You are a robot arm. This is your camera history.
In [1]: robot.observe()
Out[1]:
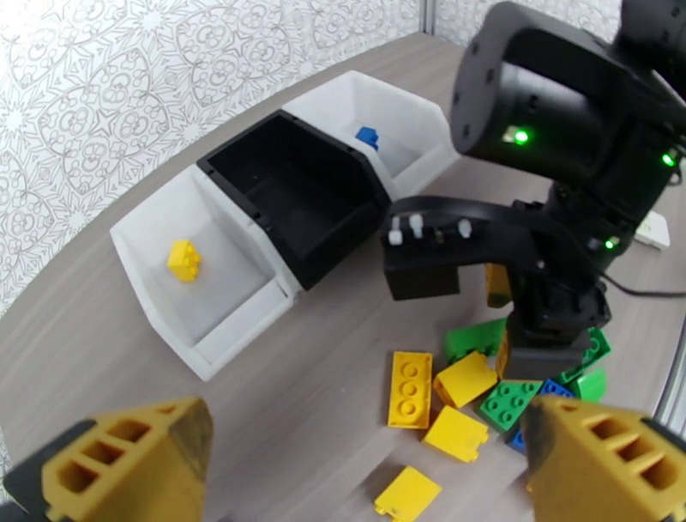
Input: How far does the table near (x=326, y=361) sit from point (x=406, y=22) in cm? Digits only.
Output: 75.4
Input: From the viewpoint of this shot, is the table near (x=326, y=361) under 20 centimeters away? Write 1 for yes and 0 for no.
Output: 0
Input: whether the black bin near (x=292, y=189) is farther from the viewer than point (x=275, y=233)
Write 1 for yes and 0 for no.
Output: 1
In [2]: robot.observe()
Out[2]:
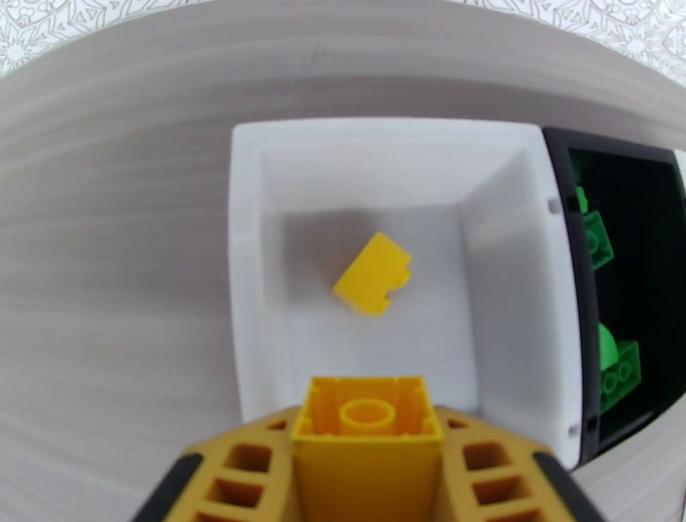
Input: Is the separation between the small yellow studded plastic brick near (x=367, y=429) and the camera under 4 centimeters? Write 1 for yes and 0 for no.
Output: 0
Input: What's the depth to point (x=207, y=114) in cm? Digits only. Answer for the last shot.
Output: 19.5
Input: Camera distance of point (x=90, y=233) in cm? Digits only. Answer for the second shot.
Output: 17.3
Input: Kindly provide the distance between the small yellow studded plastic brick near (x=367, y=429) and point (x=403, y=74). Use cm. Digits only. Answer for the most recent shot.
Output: 21.2
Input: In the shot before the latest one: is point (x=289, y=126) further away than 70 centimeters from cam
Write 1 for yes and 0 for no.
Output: 0
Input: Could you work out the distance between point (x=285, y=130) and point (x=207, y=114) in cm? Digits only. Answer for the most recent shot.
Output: 11.3
